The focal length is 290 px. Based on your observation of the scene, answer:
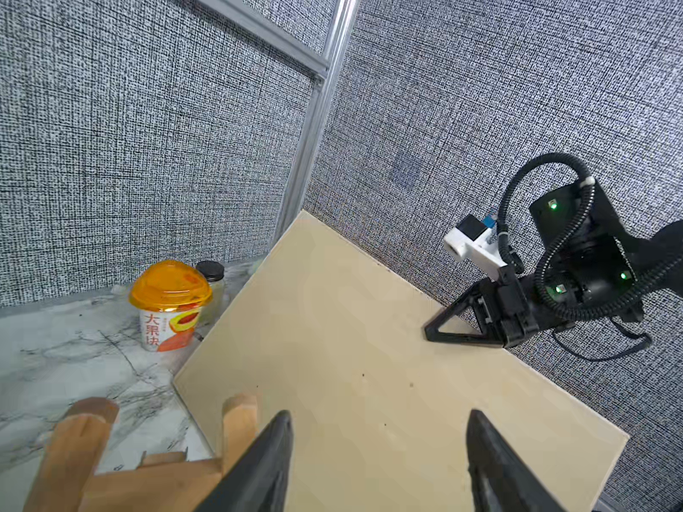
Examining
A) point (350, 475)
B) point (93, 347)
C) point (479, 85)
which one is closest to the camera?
point (350, 475)

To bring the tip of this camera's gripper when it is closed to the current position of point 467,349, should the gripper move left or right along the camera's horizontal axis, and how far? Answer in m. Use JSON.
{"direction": "right", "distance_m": 0.118}

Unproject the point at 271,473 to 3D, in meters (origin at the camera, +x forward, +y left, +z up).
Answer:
(0.072, 0.017, -0.050)

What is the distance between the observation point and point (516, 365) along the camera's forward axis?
256 mm

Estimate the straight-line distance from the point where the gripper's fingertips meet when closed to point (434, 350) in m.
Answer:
0.220

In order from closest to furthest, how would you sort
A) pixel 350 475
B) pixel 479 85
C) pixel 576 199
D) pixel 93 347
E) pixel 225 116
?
pixel 576 199 → pixel 350 475 → pixel 93 347 → pixel 479 85 → pixel 225 116

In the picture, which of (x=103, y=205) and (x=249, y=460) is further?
(x=103, y=205)

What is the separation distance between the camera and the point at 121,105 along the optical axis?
46.2 cm

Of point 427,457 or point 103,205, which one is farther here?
point 103,205

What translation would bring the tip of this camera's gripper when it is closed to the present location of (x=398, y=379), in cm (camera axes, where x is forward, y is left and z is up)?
(20.3, -5.1, -7.2)

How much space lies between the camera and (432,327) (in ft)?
0.950

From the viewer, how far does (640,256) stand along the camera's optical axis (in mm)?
203

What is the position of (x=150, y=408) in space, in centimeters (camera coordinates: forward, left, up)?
(38.9, 23.8, -18.1)

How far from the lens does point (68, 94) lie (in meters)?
0.418

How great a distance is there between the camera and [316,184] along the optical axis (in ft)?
2.481

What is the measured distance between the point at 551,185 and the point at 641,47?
0.202 meters

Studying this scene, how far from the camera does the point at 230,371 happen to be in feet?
1.267

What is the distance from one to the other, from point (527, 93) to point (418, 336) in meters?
0.440

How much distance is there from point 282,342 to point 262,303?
60mm

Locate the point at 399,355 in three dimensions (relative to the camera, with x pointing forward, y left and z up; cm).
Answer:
(30.3, -6.5, -10.2)

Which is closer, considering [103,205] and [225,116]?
[103,205]

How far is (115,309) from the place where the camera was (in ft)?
1.649

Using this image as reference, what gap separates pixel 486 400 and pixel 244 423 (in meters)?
0.220

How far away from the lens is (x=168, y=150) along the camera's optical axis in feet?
1.760

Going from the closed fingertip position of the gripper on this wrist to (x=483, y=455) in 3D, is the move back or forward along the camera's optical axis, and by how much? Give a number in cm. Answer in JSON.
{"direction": "back", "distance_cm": 2.1}

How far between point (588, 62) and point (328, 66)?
490 mm

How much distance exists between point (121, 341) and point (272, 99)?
49.1cm
